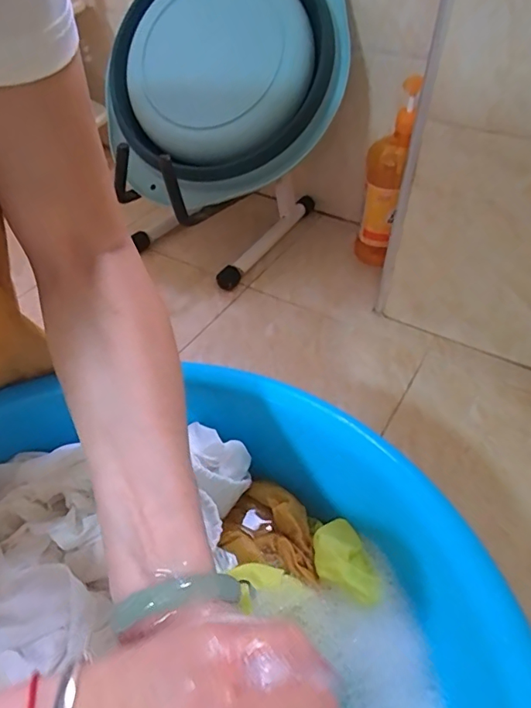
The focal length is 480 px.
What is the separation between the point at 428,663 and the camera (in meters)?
0.318

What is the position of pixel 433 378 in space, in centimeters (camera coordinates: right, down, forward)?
(22.2, 3.2, 63.6)

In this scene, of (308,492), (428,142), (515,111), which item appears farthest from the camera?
(428,142)

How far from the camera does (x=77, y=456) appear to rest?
0.374m

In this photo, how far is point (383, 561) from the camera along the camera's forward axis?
0.365 m

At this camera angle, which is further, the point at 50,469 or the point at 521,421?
the point at 521,421

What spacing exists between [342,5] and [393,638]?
0.749 meters

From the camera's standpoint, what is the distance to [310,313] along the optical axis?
0.731 meters

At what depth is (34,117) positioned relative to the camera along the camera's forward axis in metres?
0.232

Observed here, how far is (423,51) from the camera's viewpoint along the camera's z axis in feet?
2.198

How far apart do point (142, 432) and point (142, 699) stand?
12.6cm

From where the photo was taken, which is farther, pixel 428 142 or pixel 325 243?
pixel 325 243

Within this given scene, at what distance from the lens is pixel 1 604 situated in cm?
30.3

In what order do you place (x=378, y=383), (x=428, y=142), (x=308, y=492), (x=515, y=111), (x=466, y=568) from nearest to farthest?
(x=466, y=568), (x=308, y=492), (x=515, y=111), (x=428, y=142), (x=378, y=383)

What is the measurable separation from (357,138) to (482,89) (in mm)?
340

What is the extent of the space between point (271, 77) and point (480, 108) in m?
0.301

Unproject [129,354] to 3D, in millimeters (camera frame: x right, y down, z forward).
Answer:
(-80, 0, 282)

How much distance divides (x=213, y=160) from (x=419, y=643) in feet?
2.046

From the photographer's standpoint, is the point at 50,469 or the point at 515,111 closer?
the point at 50,469

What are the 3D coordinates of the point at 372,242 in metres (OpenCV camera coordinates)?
(0.175, -0.182, 0.788)

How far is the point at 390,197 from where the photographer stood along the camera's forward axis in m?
0.714

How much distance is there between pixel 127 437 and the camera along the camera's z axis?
0.876ft

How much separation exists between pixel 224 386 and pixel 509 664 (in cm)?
26.6
